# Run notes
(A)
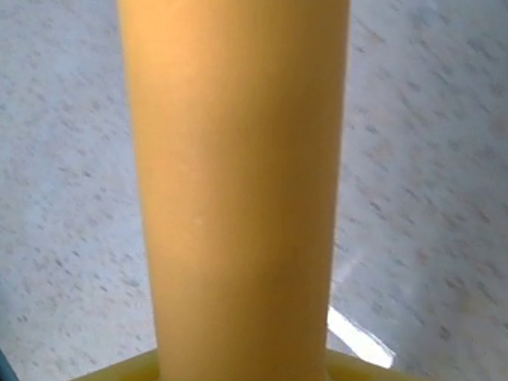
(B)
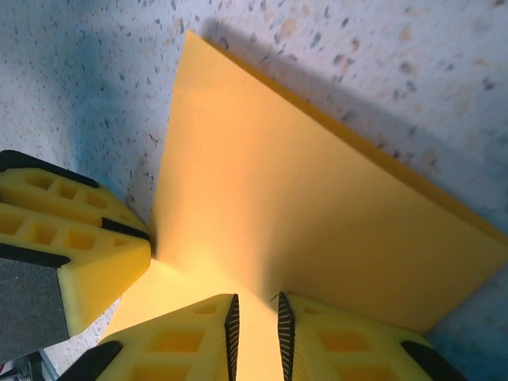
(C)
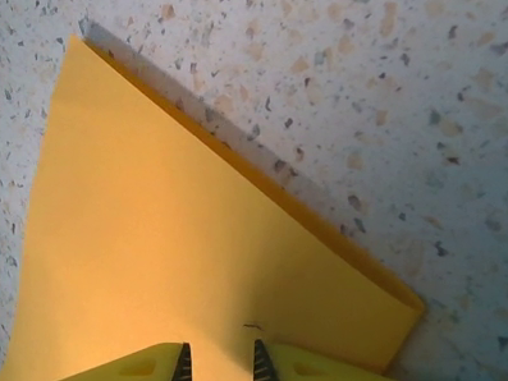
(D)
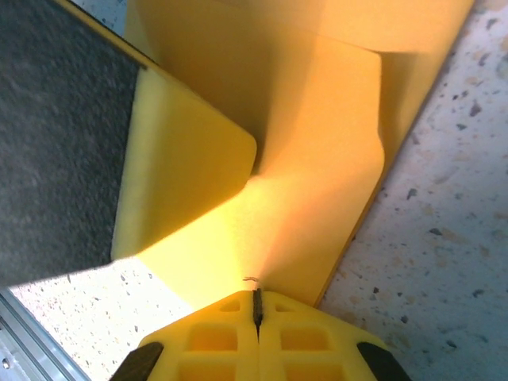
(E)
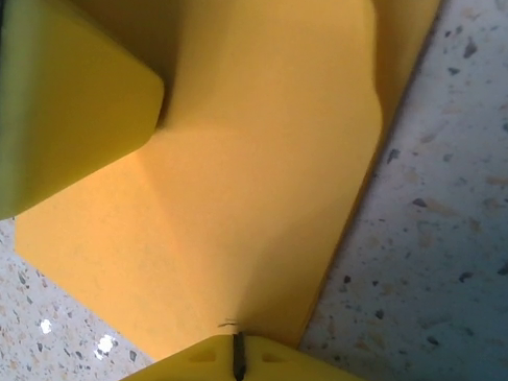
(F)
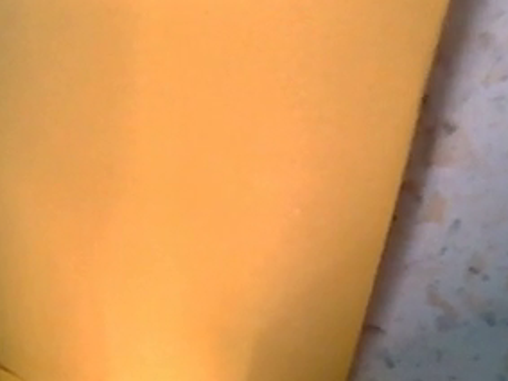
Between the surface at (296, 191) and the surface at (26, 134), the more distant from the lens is the surface at (26, 134).
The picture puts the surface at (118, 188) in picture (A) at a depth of 0.302 meters.
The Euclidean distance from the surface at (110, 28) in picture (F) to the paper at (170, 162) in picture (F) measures 0.019 meters.
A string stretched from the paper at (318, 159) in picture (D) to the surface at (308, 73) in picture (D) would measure 0.020 meters.
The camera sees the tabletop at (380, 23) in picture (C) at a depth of 0.076 meters.
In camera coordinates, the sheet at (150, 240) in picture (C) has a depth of 0.112 meters.
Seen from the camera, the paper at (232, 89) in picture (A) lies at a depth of 0.043 meters.
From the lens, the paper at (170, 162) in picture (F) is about 0.090 meters away.
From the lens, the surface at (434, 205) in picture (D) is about 0.063 meters away.
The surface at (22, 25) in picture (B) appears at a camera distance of 0.203 meters.
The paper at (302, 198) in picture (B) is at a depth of 0.081 meters.
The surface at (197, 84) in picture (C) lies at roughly 0.100 meters from the camera.
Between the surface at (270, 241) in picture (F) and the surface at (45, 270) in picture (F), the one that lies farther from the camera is the surface at (45, 270) in picture (F).
